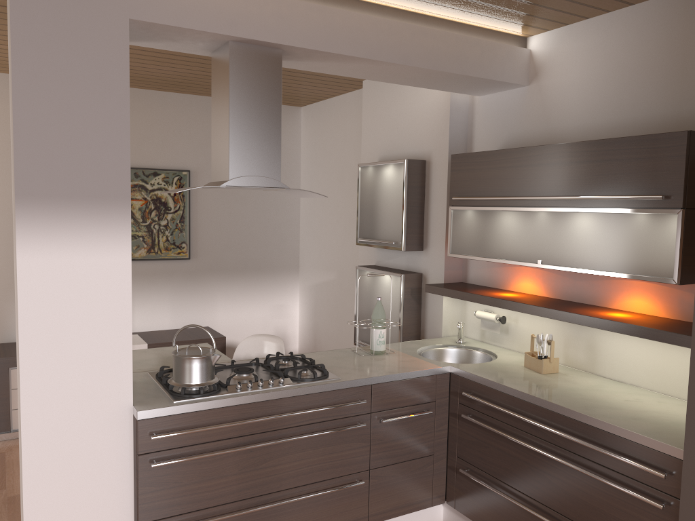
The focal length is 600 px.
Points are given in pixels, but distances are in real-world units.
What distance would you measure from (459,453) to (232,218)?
3316 millimetres

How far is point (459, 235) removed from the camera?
11.4 ft

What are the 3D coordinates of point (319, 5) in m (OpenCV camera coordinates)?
(-0.13, -1.15, 2.70)

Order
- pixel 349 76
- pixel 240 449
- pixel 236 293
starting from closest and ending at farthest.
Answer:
pixel 240 449 < pixel 349 76 < pixel 236 293

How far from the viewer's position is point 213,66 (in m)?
2.78

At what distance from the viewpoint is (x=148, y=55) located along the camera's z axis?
397 cm

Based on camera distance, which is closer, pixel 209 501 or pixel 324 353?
pixel 209 501

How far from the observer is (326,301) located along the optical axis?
555cm

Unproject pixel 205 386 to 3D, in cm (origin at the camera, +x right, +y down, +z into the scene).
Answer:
(-63, 56, 267)

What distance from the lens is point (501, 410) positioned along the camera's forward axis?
2811 millimetres

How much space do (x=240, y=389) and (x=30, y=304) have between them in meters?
0.92

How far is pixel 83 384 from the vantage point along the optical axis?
2.34 m

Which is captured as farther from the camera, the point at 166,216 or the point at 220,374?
the point at 166,216

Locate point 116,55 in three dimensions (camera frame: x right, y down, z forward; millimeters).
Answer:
(-882, -781, 2297)

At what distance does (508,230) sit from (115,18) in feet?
6.77

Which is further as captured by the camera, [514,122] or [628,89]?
[514,122]

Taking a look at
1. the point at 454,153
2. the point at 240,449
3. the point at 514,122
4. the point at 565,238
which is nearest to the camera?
the point at 240,449

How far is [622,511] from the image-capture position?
2.31 meters

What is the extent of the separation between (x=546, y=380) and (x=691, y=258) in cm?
90

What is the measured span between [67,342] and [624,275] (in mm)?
2271

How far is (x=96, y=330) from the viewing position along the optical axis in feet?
7.70

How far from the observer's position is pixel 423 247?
4.02 meters

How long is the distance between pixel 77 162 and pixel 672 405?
8.63 ft
